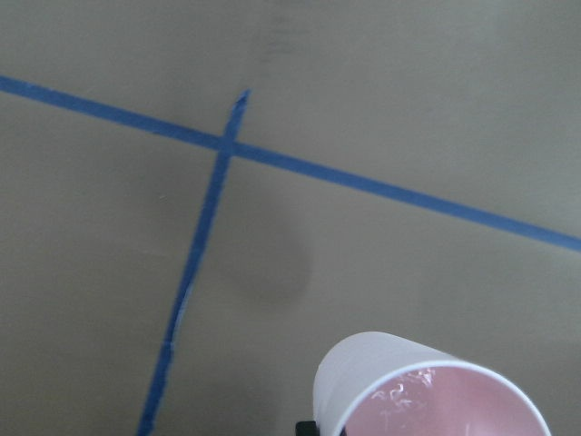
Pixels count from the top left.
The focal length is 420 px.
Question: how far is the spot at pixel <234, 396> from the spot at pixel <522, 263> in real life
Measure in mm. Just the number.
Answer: 232

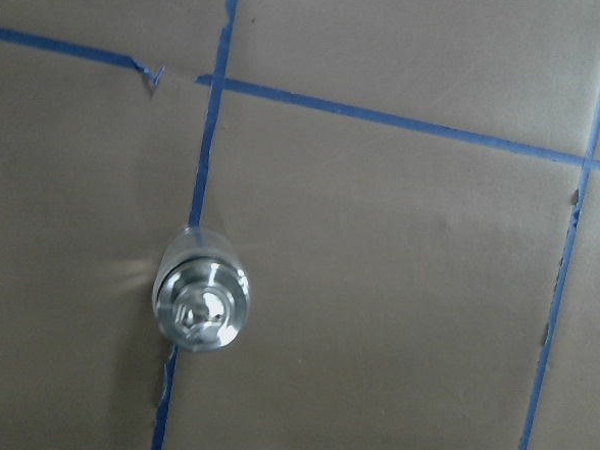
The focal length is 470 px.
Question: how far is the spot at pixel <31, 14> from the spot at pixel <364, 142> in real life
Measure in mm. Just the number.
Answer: 299

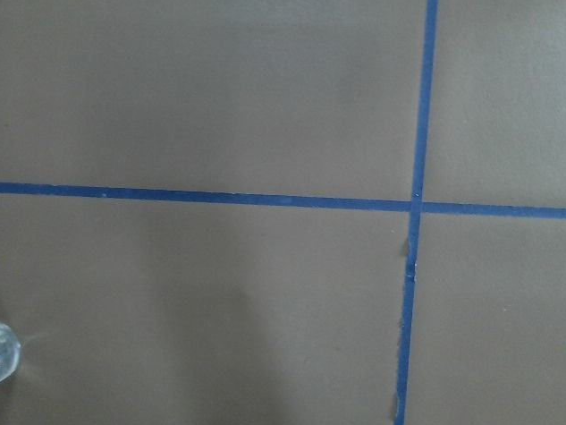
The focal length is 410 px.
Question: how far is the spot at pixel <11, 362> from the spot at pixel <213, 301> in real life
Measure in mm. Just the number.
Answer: 199

